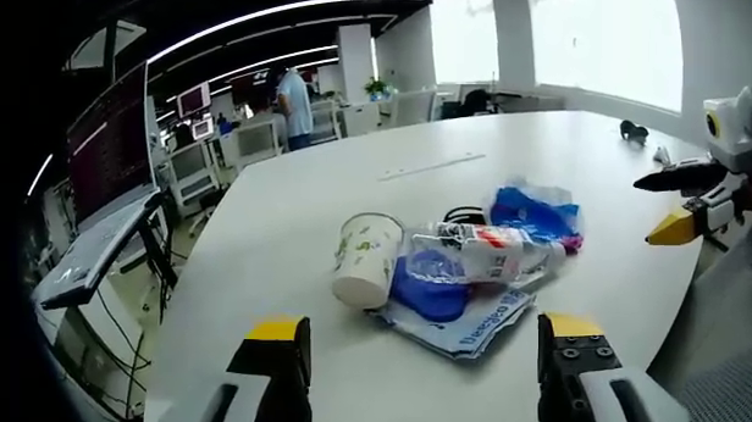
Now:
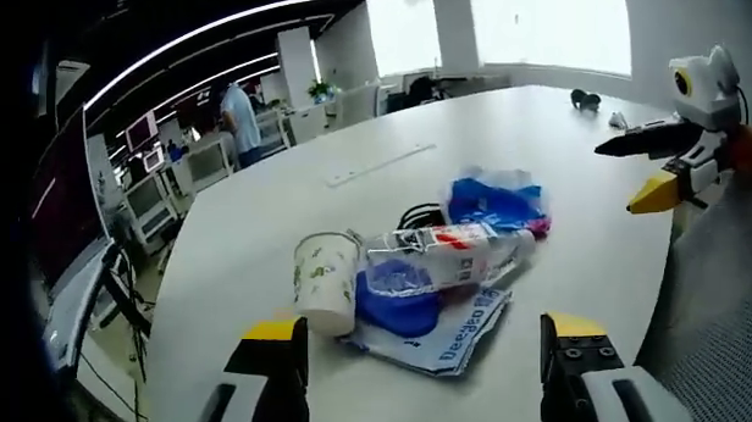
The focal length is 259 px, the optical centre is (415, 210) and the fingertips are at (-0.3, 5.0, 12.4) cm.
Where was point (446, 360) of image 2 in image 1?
[465, 344]
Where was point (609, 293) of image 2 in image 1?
[627, 313]
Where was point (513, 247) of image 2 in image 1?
[544, 255]
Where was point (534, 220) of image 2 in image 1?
[567, 236]
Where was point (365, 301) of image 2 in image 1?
[400, 283]
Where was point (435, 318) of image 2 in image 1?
[462, 308]
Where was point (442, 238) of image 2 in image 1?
[482, 235]
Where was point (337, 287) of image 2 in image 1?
[379, 262]
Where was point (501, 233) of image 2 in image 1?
[535, 241]
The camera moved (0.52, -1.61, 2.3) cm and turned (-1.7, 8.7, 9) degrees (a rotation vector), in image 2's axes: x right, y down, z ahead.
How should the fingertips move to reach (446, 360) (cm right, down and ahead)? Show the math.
In image 1: (465, 344)
Lens distortion: too large to triangulate
Estimated depth ≈ 17.0 cm
Right of the camera ≈ 2.3 cm
Down from the camera ≈ 11.2 cm
Offset = (right, down, depth) − fingertips = (2.3, 11.2, 17.0) − (-0.3, 5.0, 12.4) = (2.6, 6.2, 4.6) cm
Between the fingers? no
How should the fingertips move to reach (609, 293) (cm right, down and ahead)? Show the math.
In image 1: (627, 313)
Lens distortion: too large to triangulate
Estimated depth ≈ 20.3 cm
Right of the camera ≈ 20.2 cm
Down from the camera ≈ 8.6 cm
Offset = (right, down, depth) − fingertips = (20.2, 8.6, 20.3) − (-0.3, 5.0, 12.4) = (20.5, 3.6, 7.9) cm
Between the fingers? no
